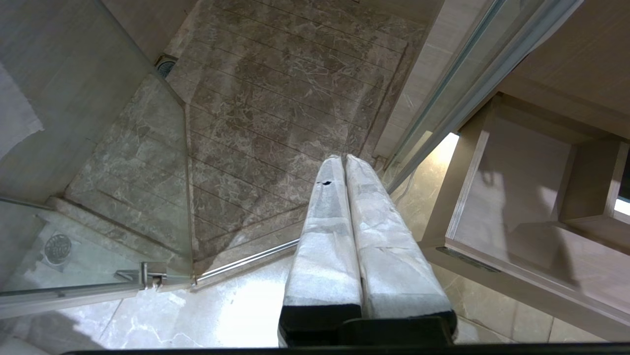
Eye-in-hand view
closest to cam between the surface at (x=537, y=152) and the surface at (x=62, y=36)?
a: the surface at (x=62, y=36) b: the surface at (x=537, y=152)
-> a
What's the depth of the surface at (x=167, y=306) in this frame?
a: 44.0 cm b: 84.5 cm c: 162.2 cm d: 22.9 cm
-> b
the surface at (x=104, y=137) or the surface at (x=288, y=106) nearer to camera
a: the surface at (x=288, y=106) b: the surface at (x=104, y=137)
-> b
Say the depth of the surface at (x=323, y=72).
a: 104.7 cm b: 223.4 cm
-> a
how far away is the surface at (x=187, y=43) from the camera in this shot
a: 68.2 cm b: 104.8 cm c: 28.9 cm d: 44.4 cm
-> b
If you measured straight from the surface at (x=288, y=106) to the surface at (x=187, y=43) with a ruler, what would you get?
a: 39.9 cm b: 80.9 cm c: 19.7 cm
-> a
